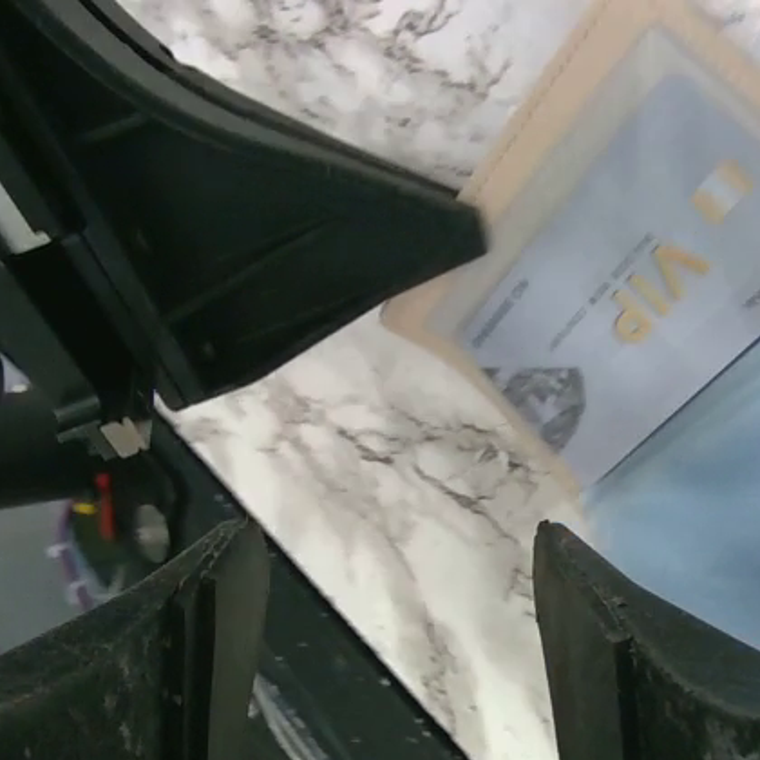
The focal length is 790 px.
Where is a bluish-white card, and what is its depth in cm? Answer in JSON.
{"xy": [688, 243], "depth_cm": 17.8}
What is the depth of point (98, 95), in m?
0.145
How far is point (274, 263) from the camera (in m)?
0.181
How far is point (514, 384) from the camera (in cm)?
21.8
